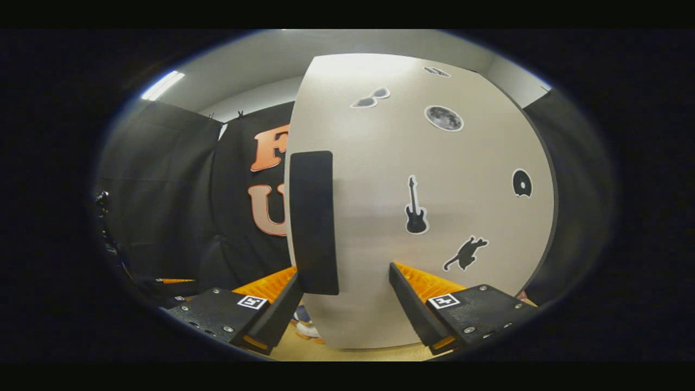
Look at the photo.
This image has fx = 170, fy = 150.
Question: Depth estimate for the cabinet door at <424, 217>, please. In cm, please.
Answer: Estimated at 15.2 cm.

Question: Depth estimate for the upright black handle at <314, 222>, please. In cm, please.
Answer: Estimated at 12.4 cm.

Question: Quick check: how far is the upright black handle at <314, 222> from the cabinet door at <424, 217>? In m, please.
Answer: It's about 0.106 m.

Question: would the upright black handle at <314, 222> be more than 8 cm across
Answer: no

